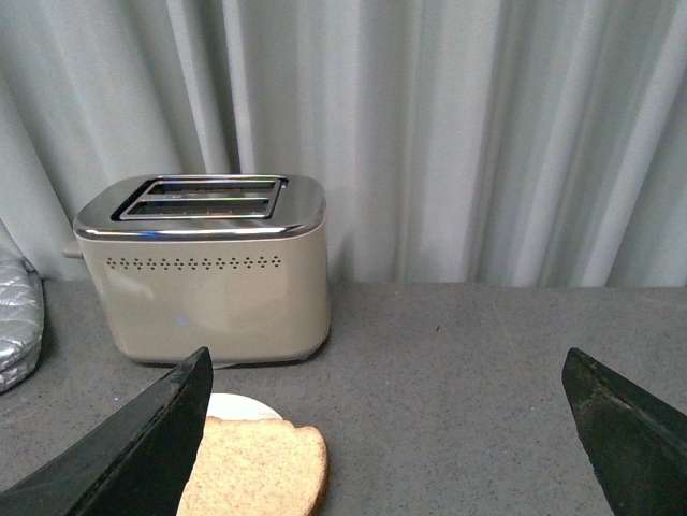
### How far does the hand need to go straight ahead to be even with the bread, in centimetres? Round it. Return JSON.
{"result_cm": 15}

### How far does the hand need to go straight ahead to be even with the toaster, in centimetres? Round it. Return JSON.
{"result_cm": 28}

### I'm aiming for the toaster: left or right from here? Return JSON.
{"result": "left"}

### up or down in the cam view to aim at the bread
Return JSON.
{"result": "down"}

